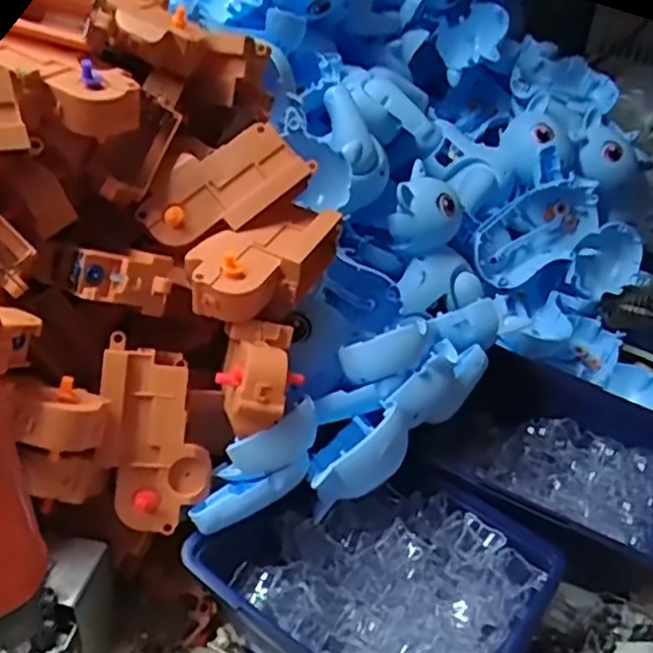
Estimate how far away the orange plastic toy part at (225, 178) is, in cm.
39.5
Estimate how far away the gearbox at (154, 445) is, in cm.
36.0
